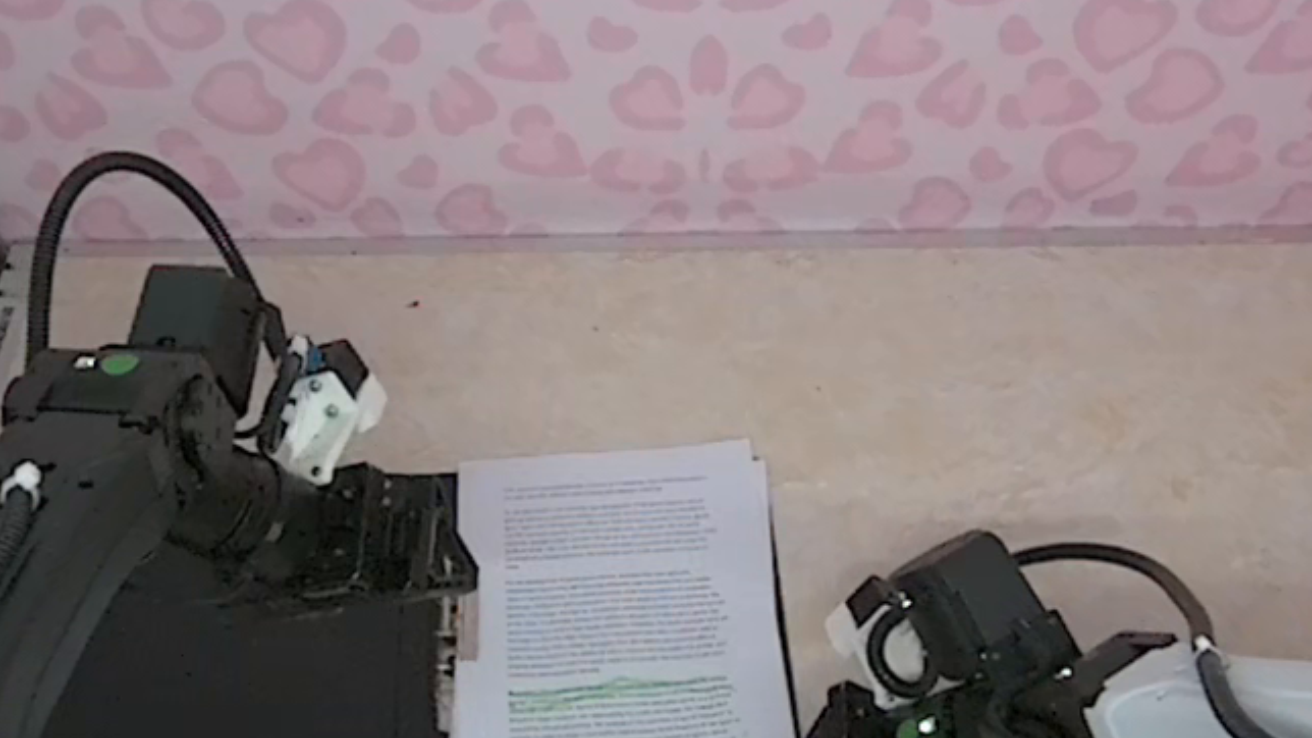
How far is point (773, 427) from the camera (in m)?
1.11
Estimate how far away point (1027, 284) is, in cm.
120.8
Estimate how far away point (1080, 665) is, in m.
0.73
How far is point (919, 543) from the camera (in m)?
1.04
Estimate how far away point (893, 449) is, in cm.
110.6
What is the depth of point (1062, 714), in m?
0.70
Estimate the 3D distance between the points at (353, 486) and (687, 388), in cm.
40.4
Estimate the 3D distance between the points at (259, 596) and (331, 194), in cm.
52.0
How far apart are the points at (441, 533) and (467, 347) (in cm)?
37.2
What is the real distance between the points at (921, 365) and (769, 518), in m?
0.19
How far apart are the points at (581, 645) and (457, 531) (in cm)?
12.3
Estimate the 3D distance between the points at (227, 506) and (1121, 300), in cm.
76.5
